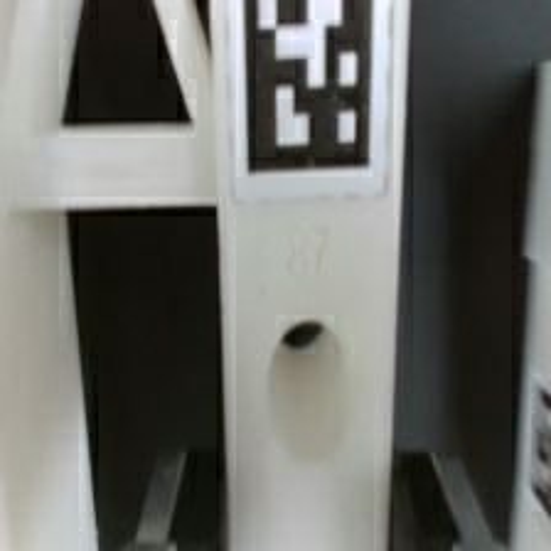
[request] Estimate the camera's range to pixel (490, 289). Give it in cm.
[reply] 12.3 cm from the camera.
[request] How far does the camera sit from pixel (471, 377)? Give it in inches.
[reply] It's roughly 5.0 in from the lens.
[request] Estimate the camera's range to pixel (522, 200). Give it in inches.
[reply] 4.7 in or so.
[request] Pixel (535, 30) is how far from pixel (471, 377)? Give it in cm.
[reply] Somewhere around 6.2 cm.
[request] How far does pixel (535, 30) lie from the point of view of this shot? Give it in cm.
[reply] Approximately 11.2 cm.
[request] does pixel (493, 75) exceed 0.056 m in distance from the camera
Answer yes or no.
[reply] Yes.
